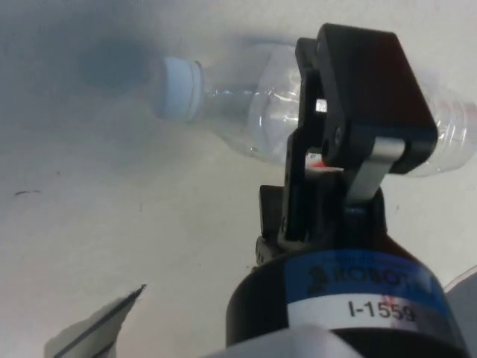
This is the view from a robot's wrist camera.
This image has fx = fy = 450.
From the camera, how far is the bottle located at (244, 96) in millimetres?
237 millimeters
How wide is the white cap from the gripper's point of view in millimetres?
24 millimeters
